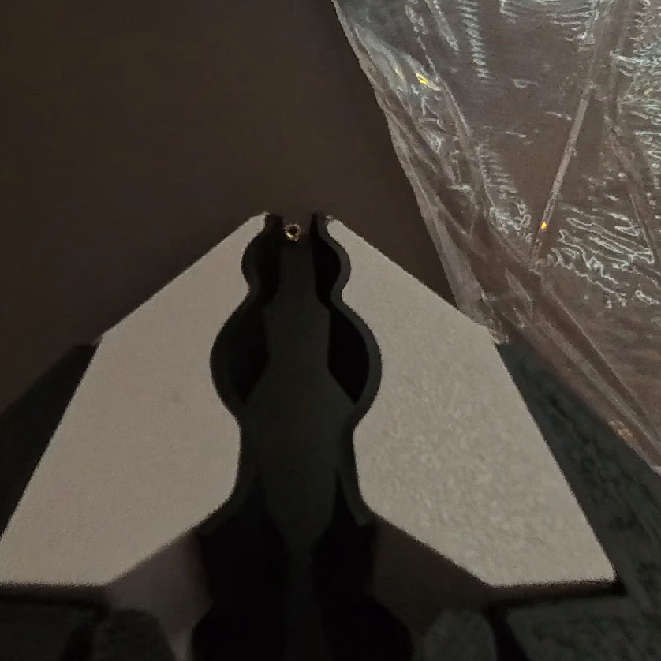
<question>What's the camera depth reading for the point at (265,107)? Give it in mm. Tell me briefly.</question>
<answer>158 millimeters, roughly.</answer>
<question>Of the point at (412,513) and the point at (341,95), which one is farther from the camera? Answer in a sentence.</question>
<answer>The point at (341,95) is more distant.</answer>
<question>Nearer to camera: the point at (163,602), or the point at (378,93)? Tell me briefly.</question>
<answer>The point at (163,602), it seems.</answer>
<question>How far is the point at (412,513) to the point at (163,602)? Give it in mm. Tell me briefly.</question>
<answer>roughly 28 millimeters</answer>
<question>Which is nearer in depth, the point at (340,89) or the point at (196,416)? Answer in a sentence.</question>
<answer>The nearer one is the point at (196,416).</answer>
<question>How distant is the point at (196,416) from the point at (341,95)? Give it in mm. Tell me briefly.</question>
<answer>Best guess: 108 millimeters.</answer>
